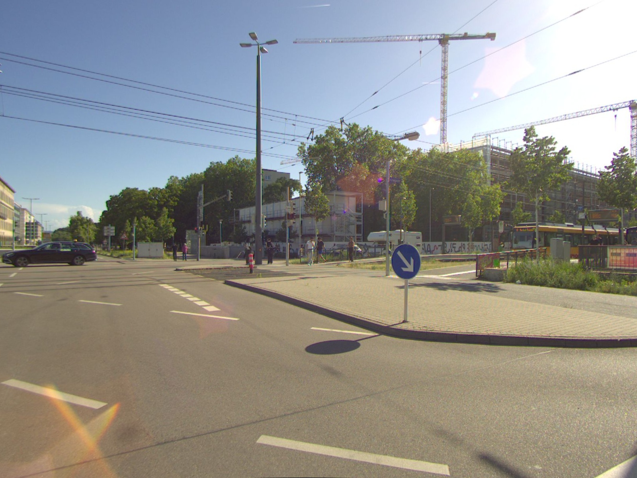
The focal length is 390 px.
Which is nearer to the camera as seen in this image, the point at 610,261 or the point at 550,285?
the point at 550,285

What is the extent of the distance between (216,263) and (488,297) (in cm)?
1489

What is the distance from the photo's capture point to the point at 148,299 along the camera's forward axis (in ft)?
28.5

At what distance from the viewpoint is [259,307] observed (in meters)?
8.09

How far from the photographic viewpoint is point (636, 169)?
2279 cm

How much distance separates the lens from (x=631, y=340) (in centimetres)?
604

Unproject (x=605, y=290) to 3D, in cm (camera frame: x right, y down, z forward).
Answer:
(901, 155, 1262)

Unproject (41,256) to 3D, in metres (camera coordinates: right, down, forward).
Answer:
(-16.70, 1.00, 23.09)

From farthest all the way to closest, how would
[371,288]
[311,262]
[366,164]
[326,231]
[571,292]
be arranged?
[366,164]
[326,231]
[311,262]
[571,292]
[371,288]

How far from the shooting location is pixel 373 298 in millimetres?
8841

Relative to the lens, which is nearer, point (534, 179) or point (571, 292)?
point (571, 292)

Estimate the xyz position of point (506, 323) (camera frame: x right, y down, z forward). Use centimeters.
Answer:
(309, 134, 657)

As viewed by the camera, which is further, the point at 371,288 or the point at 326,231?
the point at 326,231

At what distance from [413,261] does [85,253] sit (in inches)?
972

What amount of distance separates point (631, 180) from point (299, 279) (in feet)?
68.3

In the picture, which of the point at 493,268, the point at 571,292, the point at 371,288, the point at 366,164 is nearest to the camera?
the point at 371,288

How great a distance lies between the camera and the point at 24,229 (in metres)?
66.6

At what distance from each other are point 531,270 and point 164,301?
12.9 meters

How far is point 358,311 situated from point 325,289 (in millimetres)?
2397

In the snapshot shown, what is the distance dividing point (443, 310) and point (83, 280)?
36.7ft

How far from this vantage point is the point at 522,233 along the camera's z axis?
36.1 meters

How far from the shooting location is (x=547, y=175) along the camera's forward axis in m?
16.7

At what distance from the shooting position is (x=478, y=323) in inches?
257
